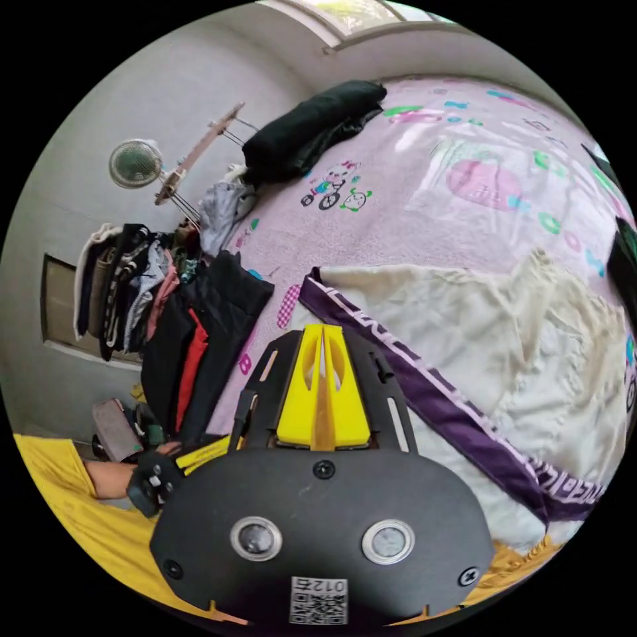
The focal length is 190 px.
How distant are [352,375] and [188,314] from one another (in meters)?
0.439

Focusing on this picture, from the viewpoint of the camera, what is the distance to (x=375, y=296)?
0.207 m

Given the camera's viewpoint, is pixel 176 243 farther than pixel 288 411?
Yes

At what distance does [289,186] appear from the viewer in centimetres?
46.2

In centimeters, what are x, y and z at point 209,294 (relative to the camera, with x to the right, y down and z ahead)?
(-27.7, -7.2, 41.5)

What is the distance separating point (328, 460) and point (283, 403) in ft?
0.098

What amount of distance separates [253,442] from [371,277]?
0.654 feet

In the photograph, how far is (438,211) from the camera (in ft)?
0.653

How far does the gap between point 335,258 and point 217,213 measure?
2.088ft

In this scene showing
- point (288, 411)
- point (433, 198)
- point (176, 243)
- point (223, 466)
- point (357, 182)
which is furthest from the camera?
point (176, 243)

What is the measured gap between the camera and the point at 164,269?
483 mm

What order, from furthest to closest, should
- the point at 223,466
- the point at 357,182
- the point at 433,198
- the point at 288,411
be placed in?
the point at 357,182 → the point at 433,198 → the point at 288,411 → the point at 223,466

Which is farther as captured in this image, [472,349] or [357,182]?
[357,182]

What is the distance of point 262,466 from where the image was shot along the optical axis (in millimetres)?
42

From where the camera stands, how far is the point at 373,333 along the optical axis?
0.192 metres

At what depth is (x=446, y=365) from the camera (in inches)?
5.93

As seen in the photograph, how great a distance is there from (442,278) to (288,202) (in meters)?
0.439

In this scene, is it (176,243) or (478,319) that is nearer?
(478,319)

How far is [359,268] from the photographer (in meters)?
0.216

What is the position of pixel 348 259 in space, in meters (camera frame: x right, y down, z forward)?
(0.043, -0.097, 0.267)

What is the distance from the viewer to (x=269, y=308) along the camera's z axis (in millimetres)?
343

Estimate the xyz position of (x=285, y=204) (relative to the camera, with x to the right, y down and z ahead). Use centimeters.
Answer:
(-9.2, -31.9, 43.7)

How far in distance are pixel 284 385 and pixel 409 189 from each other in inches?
13.03
